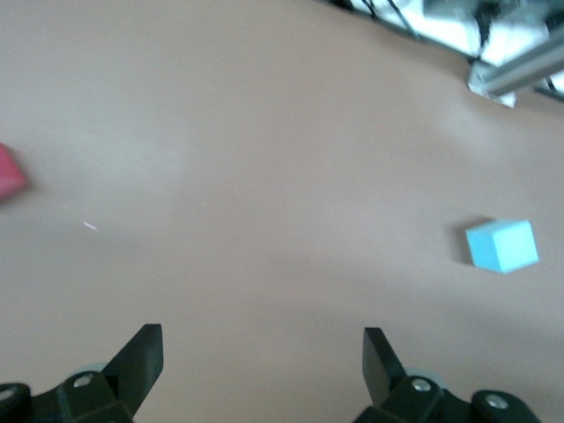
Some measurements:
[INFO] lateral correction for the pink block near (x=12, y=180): Left: 33.6 centimeters.
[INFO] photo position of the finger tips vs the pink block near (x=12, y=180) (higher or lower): Lower.
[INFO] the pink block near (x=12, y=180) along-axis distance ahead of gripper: 27.4 centimeters.
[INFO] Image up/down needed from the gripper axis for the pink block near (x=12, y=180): Up.
